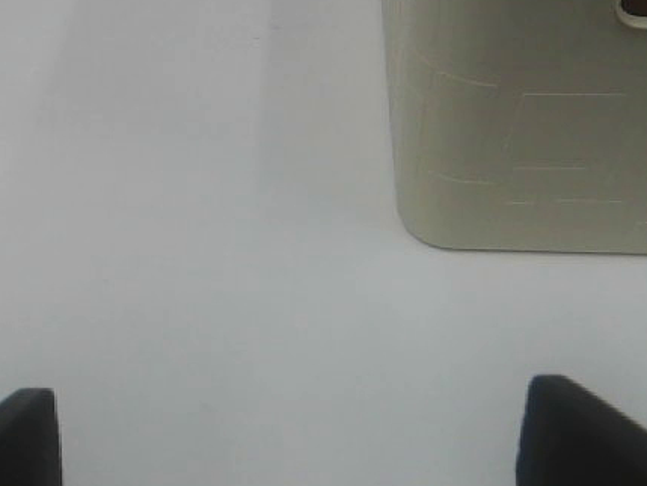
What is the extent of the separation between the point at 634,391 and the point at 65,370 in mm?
295

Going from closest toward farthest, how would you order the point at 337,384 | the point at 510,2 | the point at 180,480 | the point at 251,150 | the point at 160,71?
the point at 510,2 → the point at 180,480 → the point at 337,384 → the point at 251,150 → the point at 160,71

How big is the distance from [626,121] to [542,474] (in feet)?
0.94

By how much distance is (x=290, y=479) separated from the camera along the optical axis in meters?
0.36

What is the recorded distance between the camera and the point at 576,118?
36.1 centimetres

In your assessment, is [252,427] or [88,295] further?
[88,295]

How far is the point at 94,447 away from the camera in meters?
0.37

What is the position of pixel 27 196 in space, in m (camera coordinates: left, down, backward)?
(0.186, -0.029, -0.467)

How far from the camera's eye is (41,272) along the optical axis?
16.96 inches

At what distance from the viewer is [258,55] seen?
1.863 feet

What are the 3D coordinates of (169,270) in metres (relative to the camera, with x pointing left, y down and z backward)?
(0.090, 0.016, -0.436)

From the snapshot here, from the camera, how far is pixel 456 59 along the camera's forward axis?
342mm

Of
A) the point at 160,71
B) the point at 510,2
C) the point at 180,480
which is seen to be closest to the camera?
the point at 510,2

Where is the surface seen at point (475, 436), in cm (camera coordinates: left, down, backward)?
(-7.5, 9.6, -37.9)

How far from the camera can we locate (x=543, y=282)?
0.44 metres

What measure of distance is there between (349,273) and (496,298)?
0.276 ft

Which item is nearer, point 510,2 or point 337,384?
point 510,2

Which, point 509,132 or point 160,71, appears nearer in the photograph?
point 509,132

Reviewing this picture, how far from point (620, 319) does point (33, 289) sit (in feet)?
1.08

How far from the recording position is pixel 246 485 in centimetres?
35.8

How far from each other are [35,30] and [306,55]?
0.21 metres

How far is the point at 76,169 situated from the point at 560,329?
31.1cm

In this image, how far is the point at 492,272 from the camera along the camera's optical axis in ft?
1.46
